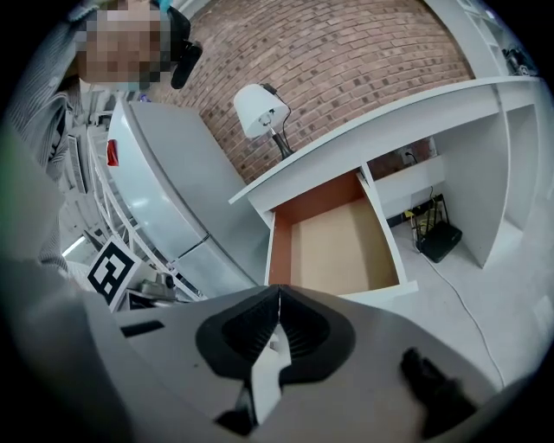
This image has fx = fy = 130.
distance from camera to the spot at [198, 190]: 54.1 centimeters
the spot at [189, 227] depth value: 44.5 centimeters
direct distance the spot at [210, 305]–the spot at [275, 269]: 30.1 centimeters
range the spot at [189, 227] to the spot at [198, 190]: 19.4 centimeters
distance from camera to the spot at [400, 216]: 74.8 centimeters
